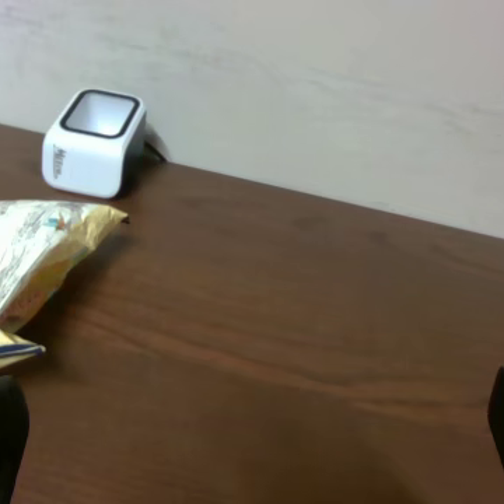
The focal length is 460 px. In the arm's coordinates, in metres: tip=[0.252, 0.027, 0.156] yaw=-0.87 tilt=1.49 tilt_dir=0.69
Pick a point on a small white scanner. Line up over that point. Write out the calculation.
Small white scanner: pixel (94, 139)
Going straight down, the gripper lands: below the image
Gap right in the image ≈ -0.160 m
Gap up in the image ≈ 0.410 m
Image right, in the arm's axes = (cos(yaw), sin(yaw)) = (cos(-0.87), sin(-0.87)) = (0.645, -0.764)
Image up, in the arm's axes = (-sin(yaw), cos(yaw)) = (0.764, 0.645)
Move = gap right × image right + gap up × image up = -0.160 × (0.645, -0.764) + 0.410 × (0.764, 0.645) = (0.210, 0.387) m
Goal = tip + move = (0.252, 0.027) + (0.210, 0.387) = (0.462, 0.414) m
Distance to move = √(0.210² + 0.387²) = 0.440 m
Already lined up (within 0.02 m)? 0.440 ≥ 0.02, so no
